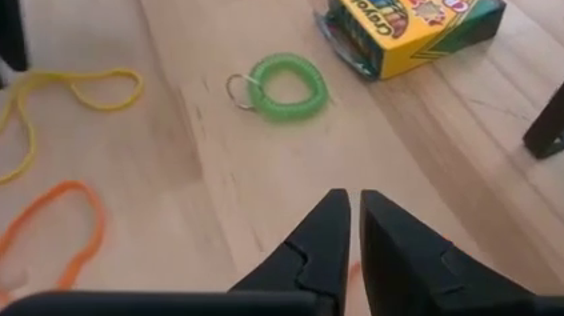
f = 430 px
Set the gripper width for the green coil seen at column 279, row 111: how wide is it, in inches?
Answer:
1.9
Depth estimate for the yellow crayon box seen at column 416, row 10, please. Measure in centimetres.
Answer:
27.8
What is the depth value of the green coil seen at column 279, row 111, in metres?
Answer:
0.256
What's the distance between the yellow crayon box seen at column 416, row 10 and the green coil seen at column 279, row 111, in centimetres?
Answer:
11.2
